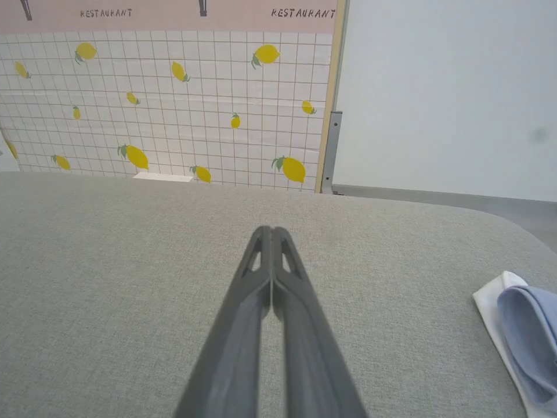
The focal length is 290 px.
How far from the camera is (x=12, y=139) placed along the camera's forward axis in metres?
1.072

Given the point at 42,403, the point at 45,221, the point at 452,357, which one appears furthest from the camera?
the point at 45,221

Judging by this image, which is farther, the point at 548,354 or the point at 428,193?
the point at 428,193

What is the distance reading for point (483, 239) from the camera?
420mm

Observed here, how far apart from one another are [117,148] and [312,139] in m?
0.729

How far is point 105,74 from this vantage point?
2.989ft

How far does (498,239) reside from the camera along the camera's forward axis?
426mm

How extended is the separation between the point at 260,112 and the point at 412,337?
816 mm

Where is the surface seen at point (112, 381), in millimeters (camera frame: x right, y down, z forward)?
(-131, 137, 216)

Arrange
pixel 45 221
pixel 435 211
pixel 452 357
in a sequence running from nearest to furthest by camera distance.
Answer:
pixel 452 357 → pixel 45 221 → pixel 435 211

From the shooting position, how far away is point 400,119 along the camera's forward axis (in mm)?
1058

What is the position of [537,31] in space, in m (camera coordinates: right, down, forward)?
(0.800, -0.549, 0.880)

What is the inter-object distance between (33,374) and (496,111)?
4.365 ft

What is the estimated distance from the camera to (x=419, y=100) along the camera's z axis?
101.8 cm

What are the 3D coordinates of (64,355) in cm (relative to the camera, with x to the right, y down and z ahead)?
(-18.1, 12.5, 22.8)

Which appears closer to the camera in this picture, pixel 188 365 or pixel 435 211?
pixel 188 365

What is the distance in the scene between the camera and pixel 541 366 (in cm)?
22.4

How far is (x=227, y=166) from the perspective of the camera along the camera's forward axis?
3.418ft

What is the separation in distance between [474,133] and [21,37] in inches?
63.14

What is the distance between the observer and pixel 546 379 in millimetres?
215

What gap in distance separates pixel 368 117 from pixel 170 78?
0.702 meters

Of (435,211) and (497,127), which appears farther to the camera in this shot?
(497,127)

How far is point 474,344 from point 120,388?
305 mm
